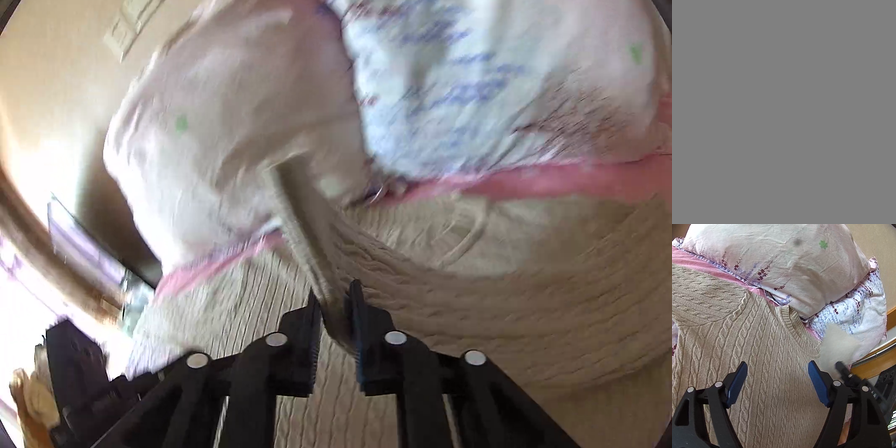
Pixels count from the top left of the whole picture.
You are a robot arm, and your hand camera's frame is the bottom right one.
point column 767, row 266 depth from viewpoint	18.9 cm
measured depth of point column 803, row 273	20.6 cm
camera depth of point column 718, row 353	12.7 cm
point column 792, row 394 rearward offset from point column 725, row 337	4.6 cm
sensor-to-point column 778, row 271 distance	20.1 cm
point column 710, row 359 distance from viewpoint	11.4 cm
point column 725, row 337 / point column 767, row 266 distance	16.8 cm
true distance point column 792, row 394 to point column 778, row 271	26.1 cm
